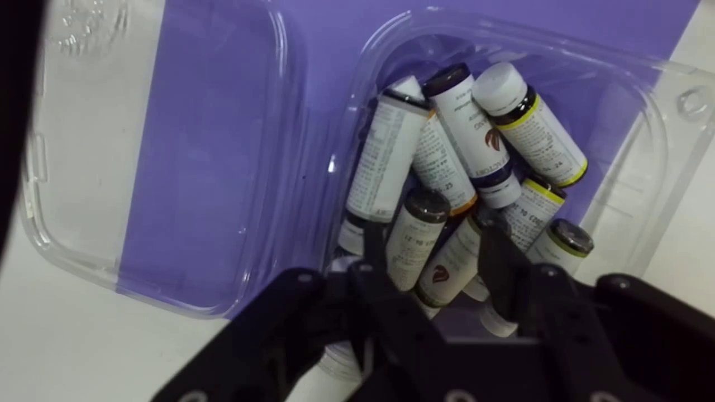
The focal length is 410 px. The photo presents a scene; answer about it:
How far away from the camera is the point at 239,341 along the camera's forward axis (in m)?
0.09

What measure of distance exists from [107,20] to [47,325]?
19.6 centimetres

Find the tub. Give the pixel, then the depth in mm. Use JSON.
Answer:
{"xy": [606, 105], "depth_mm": 230}

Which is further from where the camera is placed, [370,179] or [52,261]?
[52,261]

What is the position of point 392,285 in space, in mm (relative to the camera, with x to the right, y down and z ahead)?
(9, 23, 115)

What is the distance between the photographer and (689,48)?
22.3 cm

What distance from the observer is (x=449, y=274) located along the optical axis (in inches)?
8.85

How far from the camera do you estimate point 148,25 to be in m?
0.21

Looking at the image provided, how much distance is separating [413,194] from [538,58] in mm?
101

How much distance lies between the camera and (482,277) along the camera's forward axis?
166mm

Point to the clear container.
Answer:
[558,46]

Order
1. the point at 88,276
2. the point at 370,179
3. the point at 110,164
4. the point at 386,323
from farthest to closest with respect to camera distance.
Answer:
the point at 88,276
the point at 110,164
the point at 370,179
the point at 386,323

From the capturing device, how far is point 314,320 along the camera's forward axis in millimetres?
115

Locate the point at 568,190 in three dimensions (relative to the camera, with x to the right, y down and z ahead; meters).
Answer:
(0.125, -0.008, 0.246)

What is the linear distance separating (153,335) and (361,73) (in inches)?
8.48

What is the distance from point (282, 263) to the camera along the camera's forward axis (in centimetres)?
25.4

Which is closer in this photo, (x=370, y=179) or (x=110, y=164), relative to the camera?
(x=370, y=179)

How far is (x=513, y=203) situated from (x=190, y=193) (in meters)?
0.18

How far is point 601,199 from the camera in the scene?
0.821 ft
